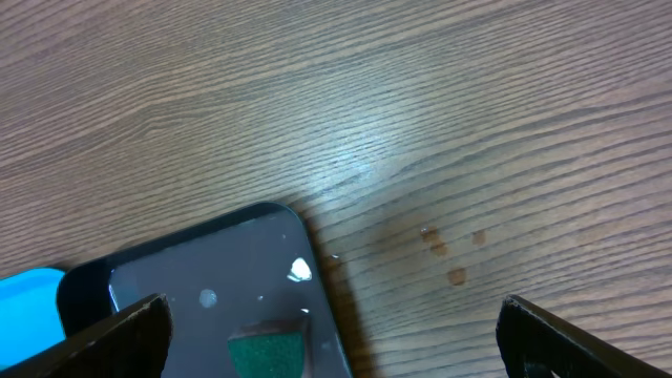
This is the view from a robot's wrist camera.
pixel (642, 250) depth value (meters): 0.226
depth at the green sponge located at (267, 348) (meters): 0.229
the small black tray located at (210, 284) camera range (meters): 0.260
